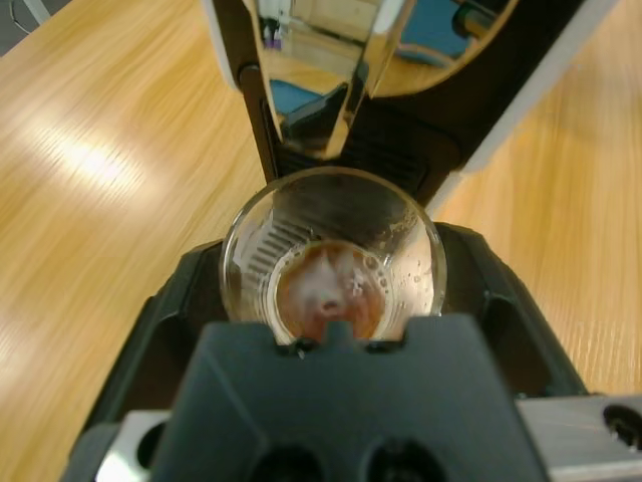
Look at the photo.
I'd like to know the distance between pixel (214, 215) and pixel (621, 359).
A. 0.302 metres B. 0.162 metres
A
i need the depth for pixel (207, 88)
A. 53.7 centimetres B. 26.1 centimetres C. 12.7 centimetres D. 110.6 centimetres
B
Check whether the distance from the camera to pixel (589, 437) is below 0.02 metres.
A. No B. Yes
A
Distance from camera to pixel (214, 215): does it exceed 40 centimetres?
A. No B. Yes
A
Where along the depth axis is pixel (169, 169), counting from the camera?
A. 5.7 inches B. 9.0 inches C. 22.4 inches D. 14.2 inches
B
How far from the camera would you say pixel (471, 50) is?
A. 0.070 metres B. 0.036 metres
A
